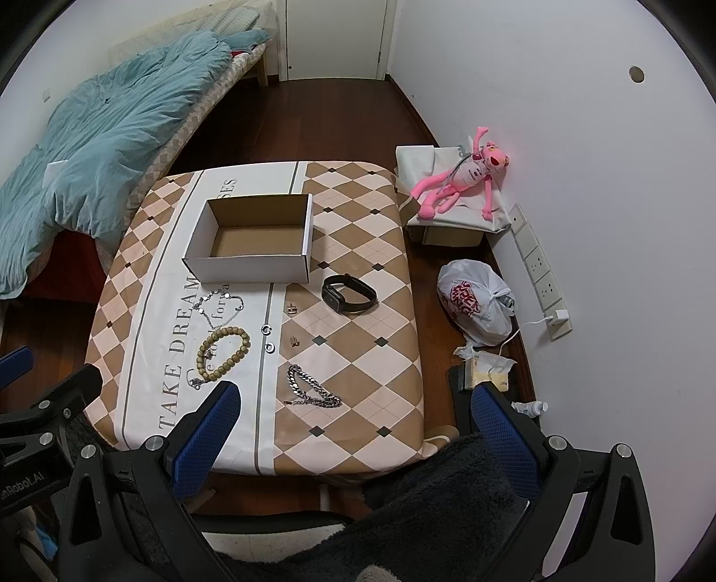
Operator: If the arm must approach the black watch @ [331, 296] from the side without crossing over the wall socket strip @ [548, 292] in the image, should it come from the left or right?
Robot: Left
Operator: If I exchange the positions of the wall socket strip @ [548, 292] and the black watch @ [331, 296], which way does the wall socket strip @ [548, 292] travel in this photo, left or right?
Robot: Left
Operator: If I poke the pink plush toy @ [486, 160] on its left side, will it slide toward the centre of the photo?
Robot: No
